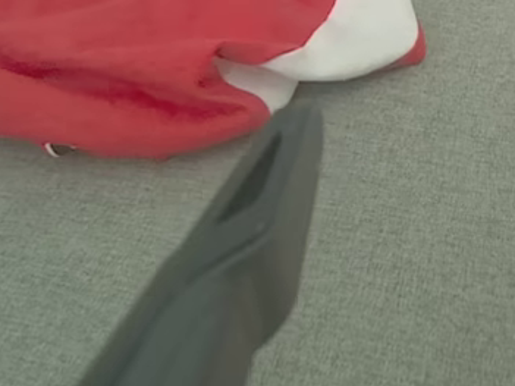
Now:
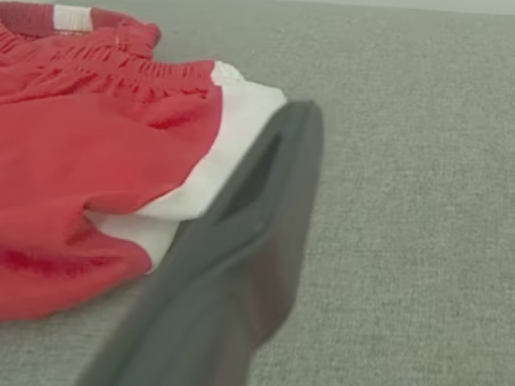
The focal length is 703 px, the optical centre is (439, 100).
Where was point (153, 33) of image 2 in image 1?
out of view
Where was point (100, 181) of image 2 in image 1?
[226, 30]
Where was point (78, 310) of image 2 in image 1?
[194, 157]
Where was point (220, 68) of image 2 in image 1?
out of view
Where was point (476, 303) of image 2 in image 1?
out of view
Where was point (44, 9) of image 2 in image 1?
out of view
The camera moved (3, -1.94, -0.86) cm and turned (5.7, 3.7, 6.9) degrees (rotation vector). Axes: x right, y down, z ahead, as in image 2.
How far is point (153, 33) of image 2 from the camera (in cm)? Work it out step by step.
Match in image 1: out of view, so can't triangulate
Depth by eye ≈ 35.3 cm
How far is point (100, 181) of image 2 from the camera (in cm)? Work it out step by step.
Match in image 1: (226, 30)
Lens distortion: small
Without the rotation = (226, 30) rotated by (-5.7, -3.7, -6.9) degrees = (173, 129)
Disparity in x = 173 - 100 = 73 px
Pixels from centre = 173 - 439 = -266 px
Depth = (focal length * move right - pixels from centre * move ahead) / disparity = (703 * 3 - (-266) * (-0.86)) / 73 = (2109 - 228.76) / 73 = 1880.24 / 73 = 25.8 cm
